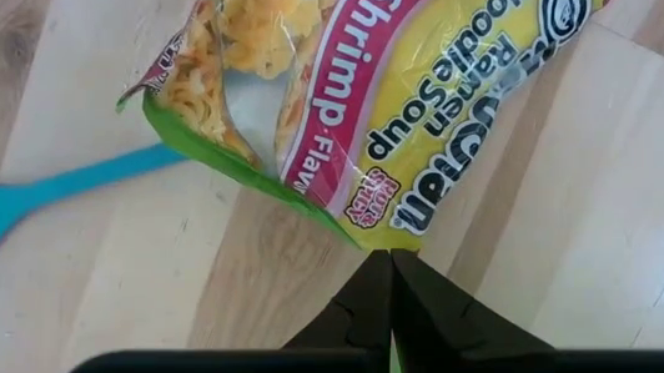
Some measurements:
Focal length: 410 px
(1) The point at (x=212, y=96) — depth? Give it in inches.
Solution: 5 inches
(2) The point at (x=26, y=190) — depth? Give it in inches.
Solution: 6 inches
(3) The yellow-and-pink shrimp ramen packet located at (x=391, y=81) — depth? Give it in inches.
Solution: 4 inches
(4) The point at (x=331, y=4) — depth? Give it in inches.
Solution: 4 inches
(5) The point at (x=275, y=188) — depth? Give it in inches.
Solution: 5 inches
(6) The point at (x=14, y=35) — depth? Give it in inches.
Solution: 6 inches
